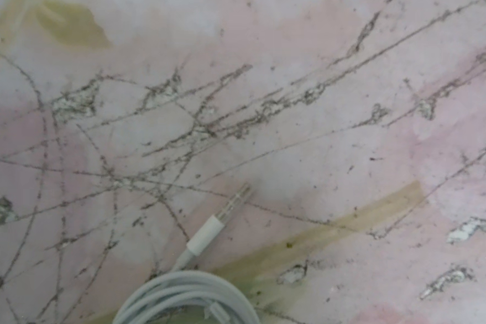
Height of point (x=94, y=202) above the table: 0.000 m.
